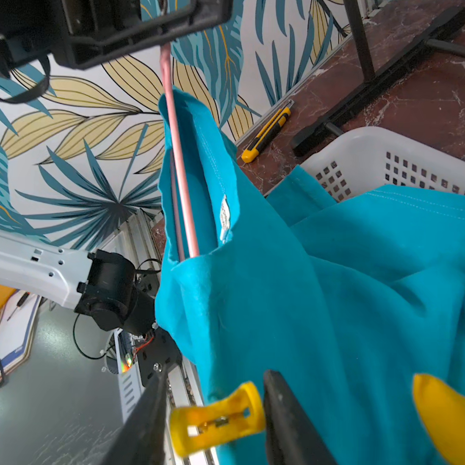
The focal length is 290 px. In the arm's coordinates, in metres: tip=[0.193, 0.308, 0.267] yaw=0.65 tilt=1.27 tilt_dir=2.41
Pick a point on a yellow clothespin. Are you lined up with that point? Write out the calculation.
Yellow clothespin: at (217, 417)
Going straight down, the gripper lands at: (225, 391)
Gap right in the picture ≈ -0.002 m
Gap up in the picture ≈ -0.007 m
Picture right, in the arm's axes = (cos(yaw), sin(yaw)) = (cos(0.65), sin(0.65)) = (0.796, 0.605)
Picture up, in the arm's axes = (-sin(yaw), cos(yaw)) = (-0.605, 0.796)
Move = gap right × picture right + gap up × picture up = -0.002 × (0.796, 0.605) + (-0.007) × (-0.605, 0.796) = (0.003, -0.007) m
Target = tip + move = (0.193, 0.308) + (0.003, -0.007) = (0.196, 0.301) m
Distance to move = √(0.003² + (-0.007)²) = 0.008 m
Lined up (within 0.02 m)? 0.008 < 0.02, so yes
